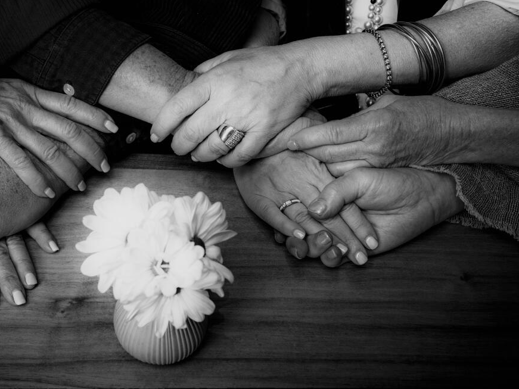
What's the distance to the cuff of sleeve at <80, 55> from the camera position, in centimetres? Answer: Close to 53.2 cm.
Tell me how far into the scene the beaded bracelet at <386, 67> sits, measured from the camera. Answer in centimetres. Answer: The beaded bracelet at <386, 67> sits about 54.7 cm away.
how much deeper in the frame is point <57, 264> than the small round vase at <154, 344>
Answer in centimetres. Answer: About 9.7 cm further away.
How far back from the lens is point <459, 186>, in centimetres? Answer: Point <459, 186> sits about 49.1 cm away.
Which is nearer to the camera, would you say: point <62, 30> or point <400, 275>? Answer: I'd say point <400, 275>.
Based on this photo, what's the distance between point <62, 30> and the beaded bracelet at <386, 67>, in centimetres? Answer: ~32.3 cm
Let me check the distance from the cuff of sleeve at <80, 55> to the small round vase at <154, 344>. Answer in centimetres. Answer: My estimate is 28.8 cm.
